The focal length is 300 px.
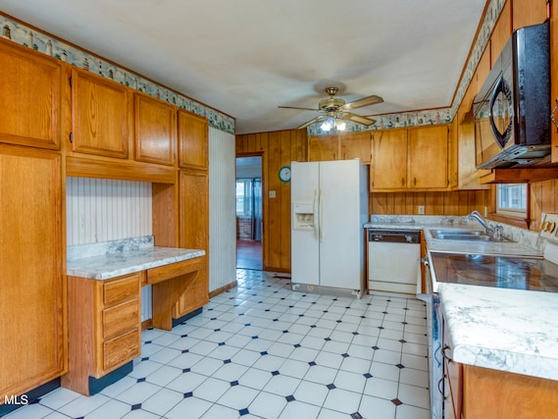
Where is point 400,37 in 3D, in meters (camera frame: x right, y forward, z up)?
(0.91, 2.18, 1.27)

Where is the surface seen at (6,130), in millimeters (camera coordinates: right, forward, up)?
(-1567, 1778, 457)

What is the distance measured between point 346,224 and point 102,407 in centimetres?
290

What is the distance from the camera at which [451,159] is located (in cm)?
370

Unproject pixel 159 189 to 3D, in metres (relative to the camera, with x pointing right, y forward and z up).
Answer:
(-1.21, 3.08, 0.20)

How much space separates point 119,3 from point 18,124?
0.94 meters

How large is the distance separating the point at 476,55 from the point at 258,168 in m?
6.79

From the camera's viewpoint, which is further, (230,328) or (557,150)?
(230,328)

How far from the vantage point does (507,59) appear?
109 centimetres

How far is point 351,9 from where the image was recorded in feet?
6.13

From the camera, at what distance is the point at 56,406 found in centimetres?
190

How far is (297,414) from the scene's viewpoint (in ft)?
5.72

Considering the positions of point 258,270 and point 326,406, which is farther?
point 258,270

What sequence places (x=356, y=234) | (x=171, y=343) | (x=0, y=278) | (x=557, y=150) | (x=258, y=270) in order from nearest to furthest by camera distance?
1. (x=557, y=150)
2. (x=0, y=278)
3. (x=171, y=343)
4. (x=356, y=234)
5. (x=258, y=270)

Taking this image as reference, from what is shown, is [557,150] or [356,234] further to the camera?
[356,234]

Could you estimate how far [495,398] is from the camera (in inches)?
27.1

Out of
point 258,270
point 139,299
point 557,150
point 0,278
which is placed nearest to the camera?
point 557,150

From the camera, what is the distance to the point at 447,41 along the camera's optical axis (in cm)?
222

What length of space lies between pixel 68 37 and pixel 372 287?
393cm

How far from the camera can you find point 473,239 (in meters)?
2.45

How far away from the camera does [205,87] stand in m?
3.18

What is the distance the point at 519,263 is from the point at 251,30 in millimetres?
2220

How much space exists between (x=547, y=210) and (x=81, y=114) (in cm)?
308
